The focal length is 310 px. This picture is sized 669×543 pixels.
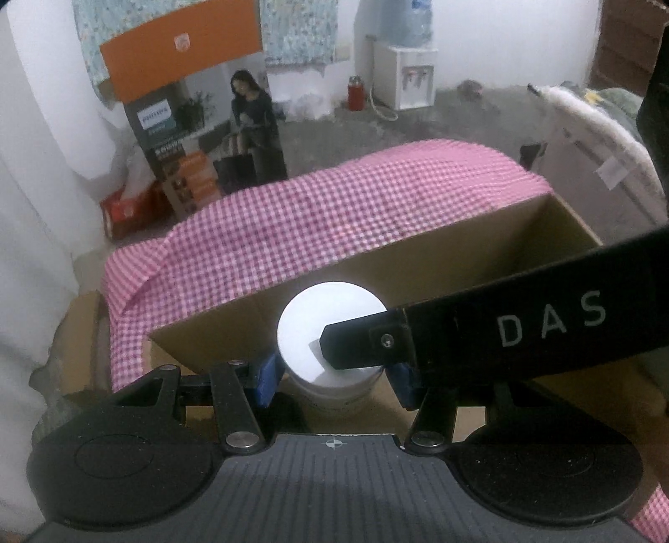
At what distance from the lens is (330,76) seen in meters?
1.374

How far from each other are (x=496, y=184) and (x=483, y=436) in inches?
14.77

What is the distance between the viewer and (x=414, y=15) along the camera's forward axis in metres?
1.049

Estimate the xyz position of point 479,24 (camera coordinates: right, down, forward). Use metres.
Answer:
(0.818, -1.455, 1.244)

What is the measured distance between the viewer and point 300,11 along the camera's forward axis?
1.056m

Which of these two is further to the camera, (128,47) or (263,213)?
(128,47)

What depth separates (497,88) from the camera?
1.654m

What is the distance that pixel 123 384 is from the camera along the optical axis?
0.232 meters

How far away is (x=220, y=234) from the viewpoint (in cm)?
31.2

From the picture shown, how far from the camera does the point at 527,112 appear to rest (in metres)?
1.472

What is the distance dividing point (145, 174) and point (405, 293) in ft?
3.859

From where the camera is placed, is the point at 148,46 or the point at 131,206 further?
the point at 131,206

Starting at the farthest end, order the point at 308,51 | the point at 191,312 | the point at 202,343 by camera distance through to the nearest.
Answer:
the point at 308,51
the point at 191,312
the point at 202,343

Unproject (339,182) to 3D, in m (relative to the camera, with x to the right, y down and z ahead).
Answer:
(0.002, -0.107, 0.351)

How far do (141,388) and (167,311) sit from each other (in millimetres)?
229

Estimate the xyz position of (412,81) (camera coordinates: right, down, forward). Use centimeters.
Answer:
(36.8, -96.3, 132.4)

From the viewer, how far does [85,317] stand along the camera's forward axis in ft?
2.031

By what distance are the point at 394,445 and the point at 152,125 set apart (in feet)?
3.108

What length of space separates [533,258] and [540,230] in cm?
2.9

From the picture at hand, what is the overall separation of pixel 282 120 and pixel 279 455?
1.572 meters

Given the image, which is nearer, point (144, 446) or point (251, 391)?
point (144, 446)

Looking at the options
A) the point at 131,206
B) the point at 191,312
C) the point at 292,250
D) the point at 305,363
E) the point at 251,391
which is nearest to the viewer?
the point at 251,391

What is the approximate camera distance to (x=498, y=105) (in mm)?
1502
